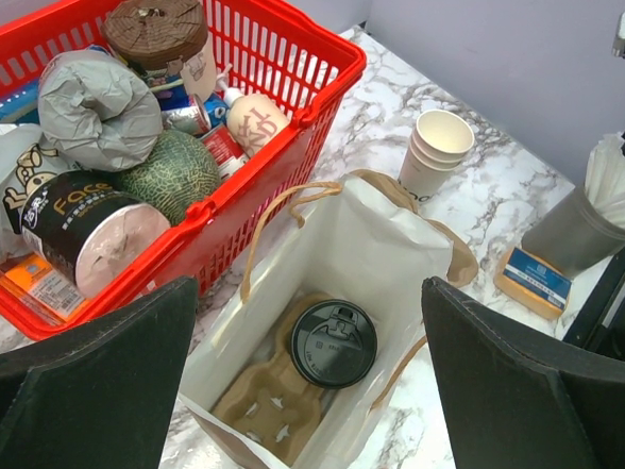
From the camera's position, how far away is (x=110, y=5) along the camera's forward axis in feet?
1.69

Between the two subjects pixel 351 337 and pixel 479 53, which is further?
pixel 479 53

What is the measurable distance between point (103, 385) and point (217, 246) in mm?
387

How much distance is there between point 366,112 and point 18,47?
21.56 inches

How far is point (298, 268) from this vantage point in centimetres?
43.0

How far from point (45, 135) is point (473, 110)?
80.3cm

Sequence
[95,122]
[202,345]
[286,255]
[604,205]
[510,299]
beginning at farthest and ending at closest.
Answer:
[510,299]
[604,205]
[95,122]
[286,255]
[202,345]

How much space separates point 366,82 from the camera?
2.785 feet

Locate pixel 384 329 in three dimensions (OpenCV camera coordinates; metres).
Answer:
(0.080, 0.105, 0.459)

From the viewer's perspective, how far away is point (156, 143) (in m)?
0.48

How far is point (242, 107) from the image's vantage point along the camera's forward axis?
58.3 centimetres

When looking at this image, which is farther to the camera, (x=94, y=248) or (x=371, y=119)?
(x=371, y=119)

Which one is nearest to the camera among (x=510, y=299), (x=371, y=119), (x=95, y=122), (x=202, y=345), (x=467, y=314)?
(x=467, y=314)

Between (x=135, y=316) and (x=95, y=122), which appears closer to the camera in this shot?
(x=135, y=316)

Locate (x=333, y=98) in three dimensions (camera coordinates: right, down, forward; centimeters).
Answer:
(2.3, -14.9, 45.5)

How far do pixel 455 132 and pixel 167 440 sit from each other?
0.55m

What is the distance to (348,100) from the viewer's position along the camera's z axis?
2.663ft

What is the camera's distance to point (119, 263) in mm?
382

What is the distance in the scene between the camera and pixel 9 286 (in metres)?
0.41

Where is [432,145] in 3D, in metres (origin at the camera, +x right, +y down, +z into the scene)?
(0.166, -0.124, 0.573)

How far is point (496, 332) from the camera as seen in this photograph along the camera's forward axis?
9.2cm

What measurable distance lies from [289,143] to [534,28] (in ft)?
1.94

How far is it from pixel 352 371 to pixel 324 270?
0.428ft
